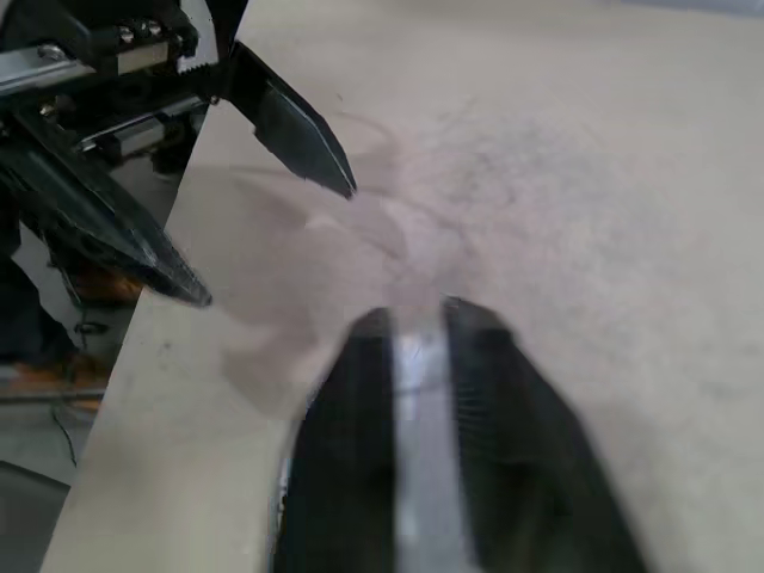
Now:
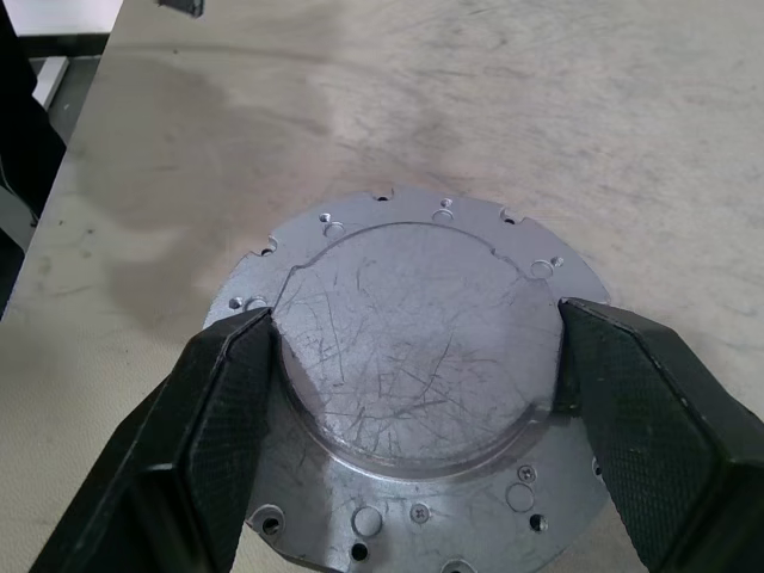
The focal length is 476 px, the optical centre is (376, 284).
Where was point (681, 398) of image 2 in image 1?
on the gripper
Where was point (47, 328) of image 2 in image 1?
[131, 436]
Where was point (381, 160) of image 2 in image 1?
[406, 304]
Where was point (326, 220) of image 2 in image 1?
hidden
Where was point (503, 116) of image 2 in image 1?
[507, 271]
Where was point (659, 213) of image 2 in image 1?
[629, 371]
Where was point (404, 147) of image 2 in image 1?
[425, 293]
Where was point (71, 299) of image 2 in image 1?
[150, 410]
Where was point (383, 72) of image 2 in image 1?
[411, 220]
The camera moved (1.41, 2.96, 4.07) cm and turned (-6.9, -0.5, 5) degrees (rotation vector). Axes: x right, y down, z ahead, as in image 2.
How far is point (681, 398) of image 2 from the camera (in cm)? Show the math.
In image 1: it moves with the camera, so can't triangulate
Depth ≈ 6.3 cm
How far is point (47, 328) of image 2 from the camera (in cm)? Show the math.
In image 1: (131, 436)
Lens distortion: small
With the camera's turn undone = (131, 436) rotated by (6.9, 0.5, -5) degrees = (155, 394)
Parallax in x = 155 - 47 = 108 px
Pixels from centre = 155 - 376 = -221 px
Depth = (focal length × move right - pixels from centre × move ahead) / parallax = (476 × 1.41 - (-221) × 4.07) / 108 = (671.16 - (-899.47)) / 108 = 1570.63 / 108 = 14.5 cm
